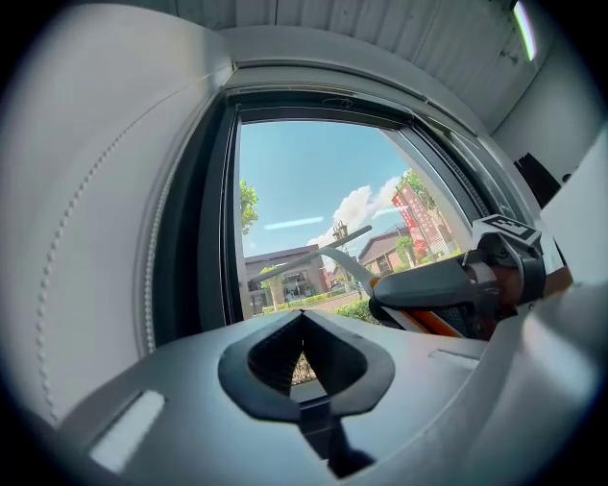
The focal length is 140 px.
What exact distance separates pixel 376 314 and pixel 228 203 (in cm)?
23.4

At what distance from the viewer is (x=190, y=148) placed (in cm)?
17.8

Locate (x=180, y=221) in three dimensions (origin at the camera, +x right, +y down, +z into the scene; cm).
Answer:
(-14.5, -2.5, 13.8)

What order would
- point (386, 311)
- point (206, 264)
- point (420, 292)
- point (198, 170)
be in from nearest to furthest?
point (420, 292) < point (386, 311) < point (206, 264) < point (198, 170)

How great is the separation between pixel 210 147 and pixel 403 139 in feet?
2.623

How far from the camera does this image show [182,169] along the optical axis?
159 mm

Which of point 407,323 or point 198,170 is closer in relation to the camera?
point 407,323

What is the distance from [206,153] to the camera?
197mm

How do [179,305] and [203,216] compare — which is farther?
[203,216]

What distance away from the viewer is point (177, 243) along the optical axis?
0.423 feet

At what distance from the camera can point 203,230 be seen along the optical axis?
0.511 feet

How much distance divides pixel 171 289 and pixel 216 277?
48 millimetres

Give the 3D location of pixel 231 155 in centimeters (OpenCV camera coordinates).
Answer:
(-14.5, -17.7, 24.7)

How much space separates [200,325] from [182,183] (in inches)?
6.98

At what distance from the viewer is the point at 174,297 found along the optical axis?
10.8cm

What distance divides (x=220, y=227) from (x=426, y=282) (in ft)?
0.699

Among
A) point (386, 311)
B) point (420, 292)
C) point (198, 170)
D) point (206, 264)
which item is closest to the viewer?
point (420, 292)

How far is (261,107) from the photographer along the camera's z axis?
34.0 centimetres

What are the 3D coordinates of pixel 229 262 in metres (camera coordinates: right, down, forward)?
(-0.093, 0.025, 0.169)

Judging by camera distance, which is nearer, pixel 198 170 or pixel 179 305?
pixel 179 305

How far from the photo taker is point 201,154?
7.37 inches

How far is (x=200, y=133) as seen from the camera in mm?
200

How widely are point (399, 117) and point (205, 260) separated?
0.839m
